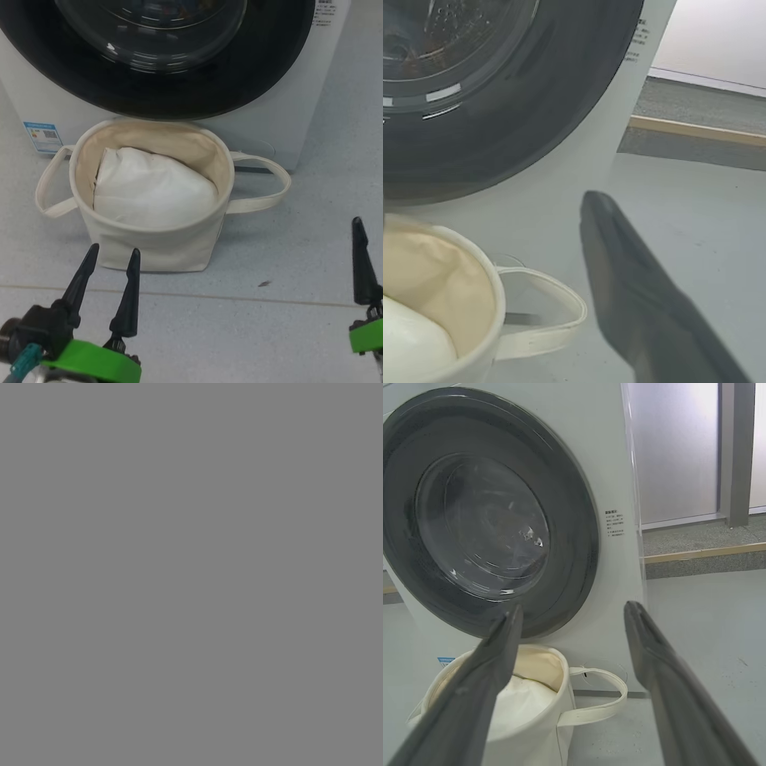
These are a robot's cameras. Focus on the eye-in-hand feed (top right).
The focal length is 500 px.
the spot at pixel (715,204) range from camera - 1.3 meters.
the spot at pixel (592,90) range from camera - 0.5 meters.
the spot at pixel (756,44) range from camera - 1.8 meters.
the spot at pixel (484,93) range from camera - 0.5 meters.
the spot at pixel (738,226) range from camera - 1.3 meters.
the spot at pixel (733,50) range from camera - 1.8 meters.
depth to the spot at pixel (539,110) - 0.5 meters.
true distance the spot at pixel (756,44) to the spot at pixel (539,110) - 1.5 meters.
